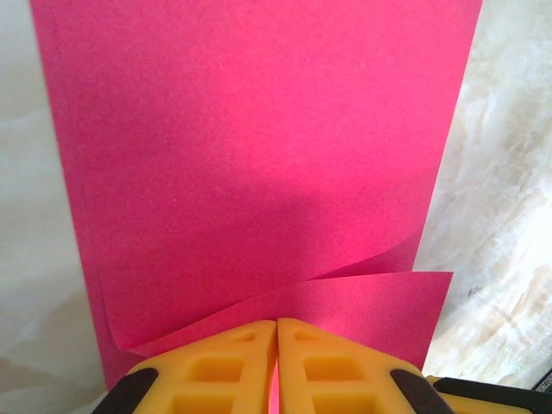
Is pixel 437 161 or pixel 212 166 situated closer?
pixel 212 166

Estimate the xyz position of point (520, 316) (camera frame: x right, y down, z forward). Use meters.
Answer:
(0.163, 0.070, 0.219)

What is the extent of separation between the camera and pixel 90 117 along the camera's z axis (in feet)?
0.167

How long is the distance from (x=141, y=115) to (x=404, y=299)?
10.7 cm

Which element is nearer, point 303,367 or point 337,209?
point 303,367

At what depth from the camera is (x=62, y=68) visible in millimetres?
47

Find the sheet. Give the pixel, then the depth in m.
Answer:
(259, 129), 0.067 m

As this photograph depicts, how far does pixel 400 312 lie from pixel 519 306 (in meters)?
0.141

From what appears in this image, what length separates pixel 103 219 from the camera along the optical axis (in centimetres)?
5.7

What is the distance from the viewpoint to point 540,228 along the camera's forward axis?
6.99 inches

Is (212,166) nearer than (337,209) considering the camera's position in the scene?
Yes

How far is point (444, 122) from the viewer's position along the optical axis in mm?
98

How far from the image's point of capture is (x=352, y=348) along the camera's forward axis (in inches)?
2.84

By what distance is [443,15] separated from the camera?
0.082 m

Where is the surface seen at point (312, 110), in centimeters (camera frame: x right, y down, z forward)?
(0.9, -2.1, 7.2)

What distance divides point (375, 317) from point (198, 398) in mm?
74

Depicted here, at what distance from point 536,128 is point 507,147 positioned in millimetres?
21

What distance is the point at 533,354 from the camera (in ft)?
0.925
